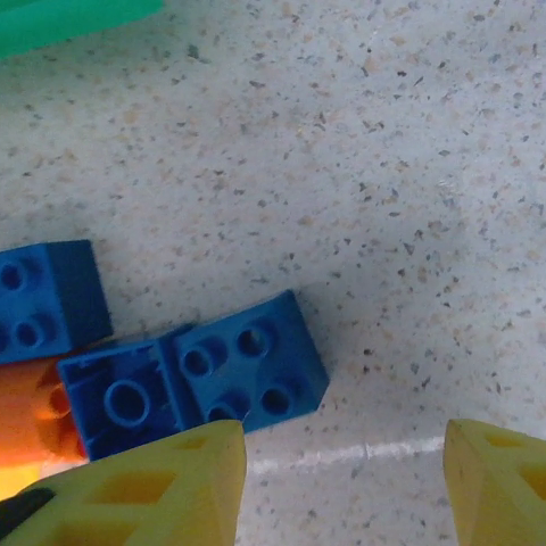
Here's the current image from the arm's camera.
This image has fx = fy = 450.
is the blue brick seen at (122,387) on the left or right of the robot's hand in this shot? Left
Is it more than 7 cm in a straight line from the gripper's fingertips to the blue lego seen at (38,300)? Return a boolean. True
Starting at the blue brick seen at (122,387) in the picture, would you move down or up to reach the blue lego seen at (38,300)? Up
